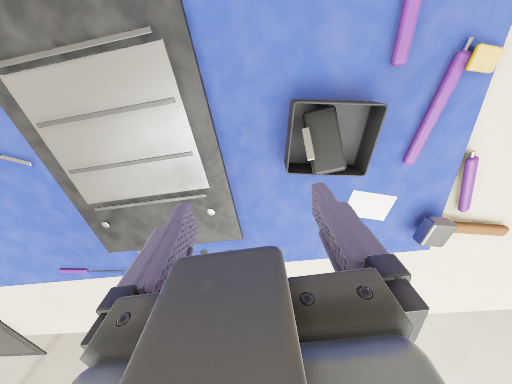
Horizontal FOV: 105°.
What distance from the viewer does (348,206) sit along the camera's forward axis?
0.116m

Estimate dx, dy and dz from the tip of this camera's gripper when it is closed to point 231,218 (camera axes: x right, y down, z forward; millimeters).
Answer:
(-49, 44, 261)

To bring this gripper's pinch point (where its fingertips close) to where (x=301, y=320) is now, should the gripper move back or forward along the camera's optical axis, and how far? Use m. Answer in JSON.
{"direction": "back", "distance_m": 0.101}

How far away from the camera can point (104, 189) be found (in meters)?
0.389

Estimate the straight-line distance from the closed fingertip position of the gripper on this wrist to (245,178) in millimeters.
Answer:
226

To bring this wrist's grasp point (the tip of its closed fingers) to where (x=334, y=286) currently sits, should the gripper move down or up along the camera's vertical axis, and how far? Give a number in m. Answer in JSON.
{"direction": "down", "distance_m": 0.018}

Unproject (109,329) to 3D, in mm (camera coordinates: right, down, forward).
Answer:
(-47, 44, 63)

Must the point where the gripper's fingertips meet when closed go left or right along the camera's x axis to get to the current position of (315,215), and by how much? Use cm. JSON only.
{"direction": "right", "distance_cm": 4.7}

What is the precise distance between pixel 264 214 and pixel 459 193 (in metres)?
0.388

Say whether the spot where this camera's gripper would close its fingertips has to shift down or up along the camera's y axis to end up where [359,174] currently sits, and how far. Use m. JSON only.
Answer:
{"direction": "up", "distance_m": 0.041}

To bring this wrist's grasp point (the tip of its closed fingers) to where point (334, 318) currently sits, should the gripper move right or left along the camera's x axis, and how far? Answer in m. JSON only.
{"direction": "right", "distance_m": 0.025}

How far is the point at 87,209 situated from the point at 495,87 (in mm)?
759

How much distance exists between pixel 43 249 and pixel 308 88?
715mm

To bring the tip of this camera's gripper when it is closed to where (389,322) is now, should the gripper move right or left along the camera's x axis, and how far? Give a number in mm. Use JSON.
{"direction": "right", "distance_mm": 39}

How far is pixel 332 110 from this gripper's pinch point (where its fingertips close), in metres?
0.223

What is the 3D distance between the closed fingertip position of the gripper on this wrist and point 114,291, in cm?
9.8

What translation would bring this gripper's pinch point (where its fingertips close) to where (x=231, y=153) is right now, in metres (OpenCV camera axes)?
(-0.041, -0.082, 0.198)

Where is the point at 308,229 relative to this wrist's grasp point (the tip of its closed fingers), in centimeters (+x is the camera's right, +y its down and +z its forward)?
(12.0, 7.1, 27.9)

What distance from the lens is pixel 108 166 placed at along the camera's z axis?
0.361 metres

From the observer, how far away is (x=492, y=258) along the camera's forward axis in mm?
472
